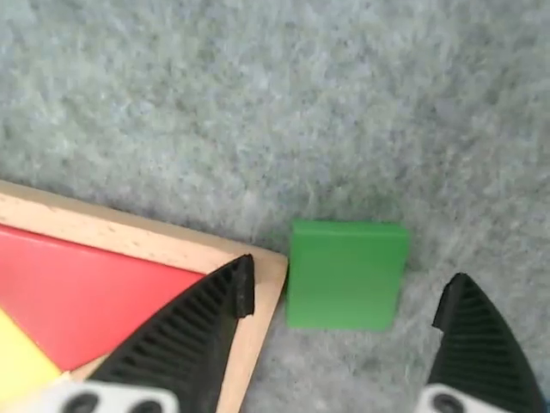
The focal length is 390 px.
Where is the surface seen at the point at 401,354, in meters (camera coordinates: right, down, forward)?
(0.042, 0.052, 0.138)

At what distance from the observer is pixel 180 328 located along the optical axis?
93 millimetres

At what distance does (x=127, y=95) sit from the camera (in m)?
0.107

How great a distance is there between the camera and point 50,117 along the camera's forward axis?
0.358 feet

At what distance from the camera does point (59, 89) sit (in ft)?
0.350

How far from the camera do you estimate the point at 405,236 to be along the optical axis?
4.65 inches

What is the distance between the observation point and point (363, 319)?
129mm

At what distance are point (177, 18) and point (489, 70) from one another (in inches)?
3.33

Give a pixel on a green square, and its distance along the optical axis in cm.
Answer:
(345,274), 12.3 cm

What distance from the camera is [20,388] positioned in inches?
5.34

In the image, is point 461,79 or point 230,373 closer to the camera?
point 461,79

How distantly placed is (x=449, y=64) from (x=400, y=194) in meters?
0.038

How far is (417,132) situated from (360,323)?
0.210 feet

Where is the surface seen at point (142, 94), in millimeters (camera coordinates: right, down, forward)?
(-39, -31, 107)

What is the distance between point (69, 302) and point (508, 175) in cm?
14.1

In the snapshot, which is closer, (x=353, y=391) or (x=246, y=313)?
(x=246, y=313)

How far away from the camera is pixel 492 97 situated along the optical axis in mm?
108
